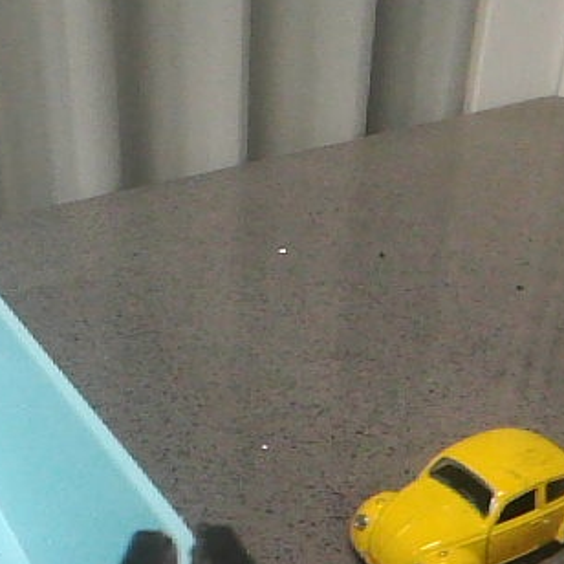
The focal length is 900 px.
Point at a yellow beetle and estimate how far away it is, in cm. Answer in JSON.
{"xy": [504, 495], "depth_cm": 32.6}
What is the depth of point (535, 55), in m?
0.87
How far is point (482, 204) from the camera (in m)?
0.67
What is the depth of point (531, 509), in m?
0.33
